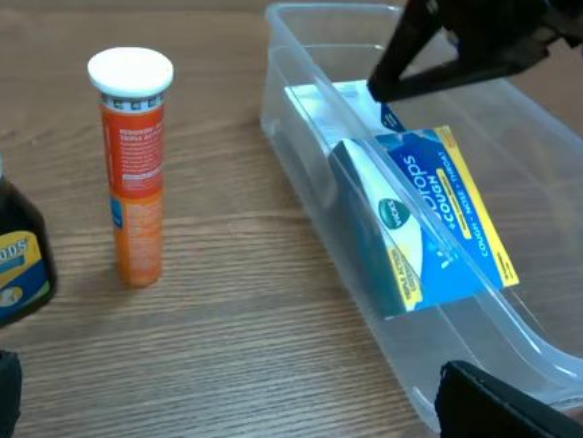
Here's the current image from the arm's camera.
(1) Looking at this shot, is the container at (559, 330) on the right side of the fingertips? (Y/N)
Solution: Y
(2) Would moving the gripper ahead by 0.1 meters leave its fingertips short of the container at (559, 330)? (Y/N)
Solution: Y
